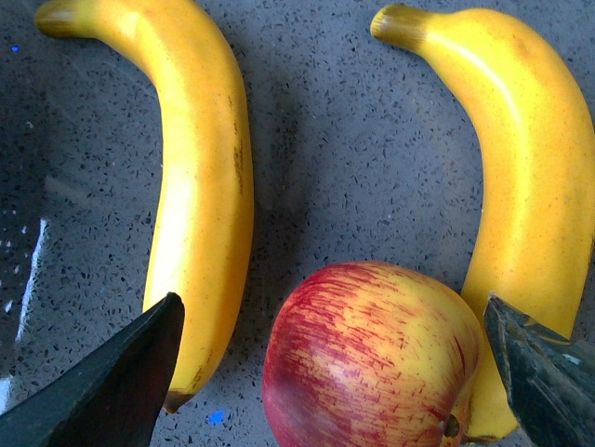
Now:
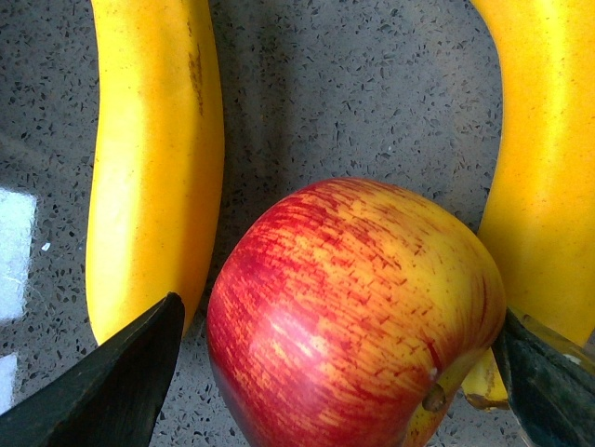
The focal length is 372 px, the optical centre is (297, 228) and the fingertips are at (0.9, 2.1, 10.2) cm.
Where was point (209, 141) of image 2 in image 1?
[245, 214]
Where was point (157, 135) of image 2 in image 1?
[207, 210]
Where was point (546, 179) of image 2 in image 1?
[513, 253]
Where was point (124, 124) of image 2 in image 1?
[181, 200]
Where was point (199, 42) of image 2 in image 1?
[242, 138]
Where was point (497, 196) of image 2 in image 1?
[477, 262]
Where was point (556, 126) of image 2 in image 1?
[521, 210]
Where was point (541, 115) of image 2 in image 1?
[510, 200]
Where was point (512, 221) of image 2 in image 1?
[487, 285]
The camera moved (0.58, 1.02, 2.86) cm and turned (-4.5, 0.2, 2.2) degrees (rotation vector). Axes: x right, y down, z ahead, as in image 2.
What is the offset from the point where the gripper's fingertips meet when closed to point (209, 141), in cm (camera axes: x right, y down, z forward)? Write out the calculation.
Same point in image 1: (245, 214)
Lens distortion: small
Corrected for the turn = (245, 214) rotated by (4.5, -0.2, -2.2) degrees = (242, 187)
Parallax in y = 187 - 141 = 46 px
Pixels from centre = 187 - 228 = -41 px
Depth = (focal length × move down - pixels from centre × move ahead) / parallax = (372 × 1.02 - (-41) × 2.86) / 46 = (379.44 - (-117.26)) / 46 = 496.7 / 46 = 10.8 cm
Right of the camera = (x - centre x) × depth / focal length = (209 - 297) × 10.8 / 372 = -2.6 cm
Down from the camera = (y - centre y) × depth / focal length = (141 - 228) × 10.8 / 372 = -2.5 cm
From the fingertips = (right, down, depth) - fingertips = (-2.6, -2.5, 10.8) - (0.9, 2.1, 10.2) = (-3.5, -4.6, 0.6) cm
If I closed now, would that point be between the fingertips? no
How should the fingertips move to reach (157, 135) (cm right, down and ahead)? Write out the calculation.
Same point in image 1: (207, 210)
Lens distortion: small
Corrected for the turn = (207, 210) rotated by (4.5, -0.2, -2.2) degrees = (204, 184)
Parallax in y = 184 - 135 = 49 px
Pixels from centre = 184 - 228 = -44 px
Depth = (focal length × move down - pixels from centre × move ahead) / parallax = (372 × 1.02 - (-44) × 2.86) / 49 = (379.44 - (-125.84)) / 49 = 505.28 / 49 = 10.3 cm
Right of the camera = (x - centre x) × depth / focal length = (157 - 297) × 10.3 / 372 = -3.9 cm
Down from the camera = (y - centre y) × depth / focal length = (135 - 228) × 10.3 / 372 = -2.6 cm
From the fingertips = (right, down, depth) - fingertips = (-3.9, -2.6, 10.3) - (0.9, 2.1, 10.2) = (-4.8, -4.7, 0.1) cm
If I closed now, would that point be between the fingertips? no
